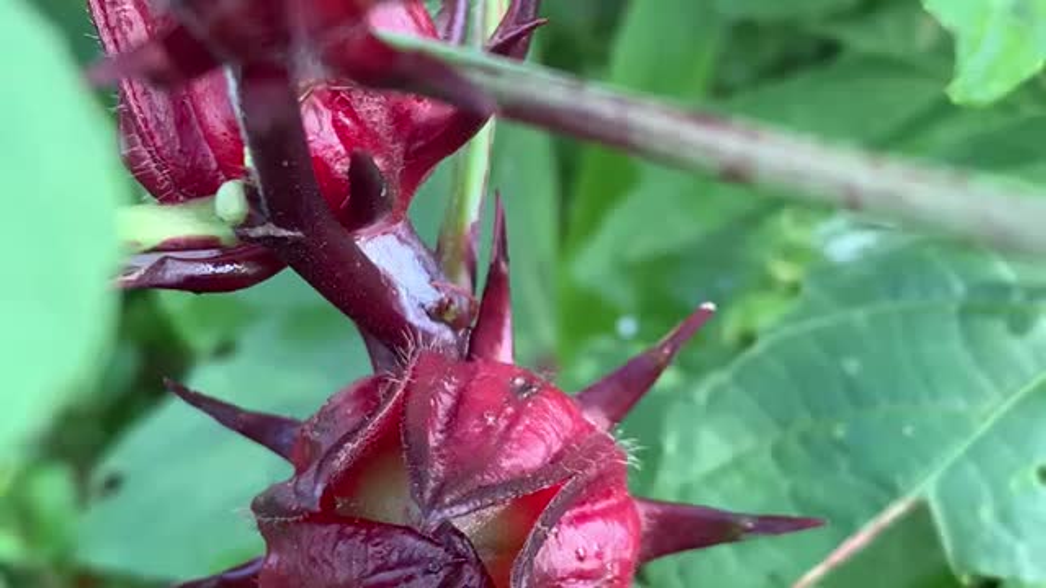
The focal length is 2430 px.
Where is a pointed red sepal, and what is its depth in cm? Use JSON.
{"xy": [705, 526], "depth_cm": 19.1}
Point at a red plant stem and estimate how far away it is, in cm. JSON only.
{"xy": [319, 227], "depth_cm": 17.1}
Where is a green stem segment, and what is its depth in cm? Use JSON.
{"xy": [183, 222], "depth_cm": 17.0}
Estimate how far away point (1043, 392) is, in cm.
24.4
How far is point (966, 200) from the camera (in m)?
0.118
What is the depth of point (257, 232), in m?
0.170
